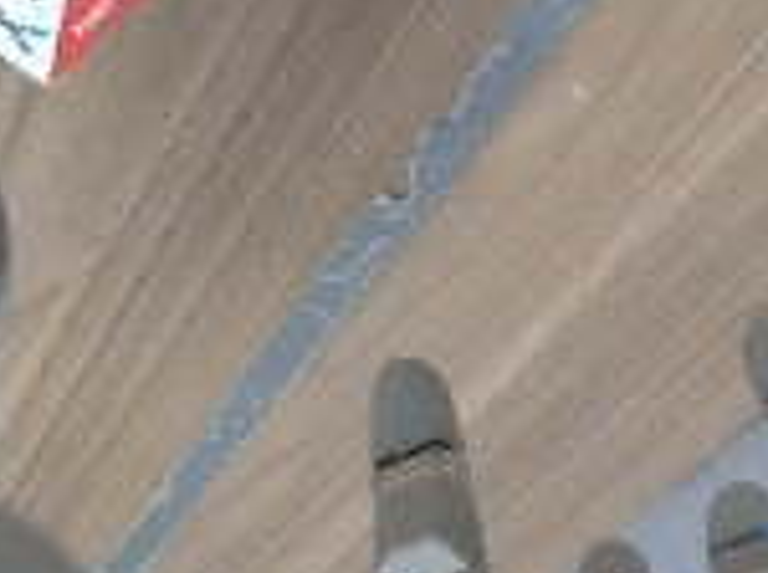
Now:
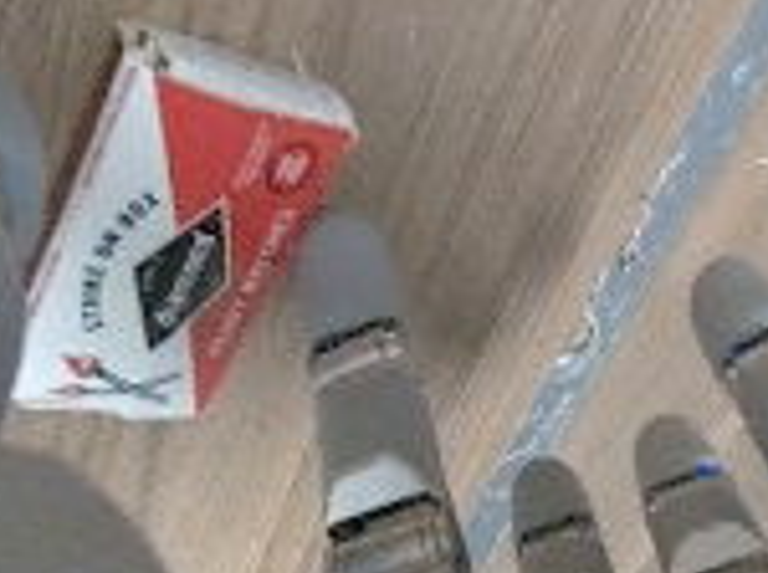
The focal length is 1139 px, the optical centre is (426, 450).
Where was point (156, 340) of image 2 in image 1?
out of view
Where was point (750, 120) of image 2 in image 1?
[565, 44]
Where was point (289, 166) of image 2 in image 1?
out of view
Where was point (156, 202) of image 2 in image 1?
out of view
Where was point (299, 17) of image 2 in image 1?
out of view
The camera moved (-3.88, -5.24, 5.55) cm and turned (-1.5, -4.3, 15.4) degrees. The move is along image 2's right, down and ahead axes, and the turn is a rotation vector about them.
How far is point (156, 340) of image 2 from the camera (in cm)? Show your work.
In image 1: out of view, so can't triangulate
Depth: about 17.2 cm
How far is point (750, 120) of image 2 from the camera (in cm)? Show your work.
In image 1: (565, 44)
Lens distortion: small, but non-square pixels can throw off triangulation
Depth: about 24.6 cm
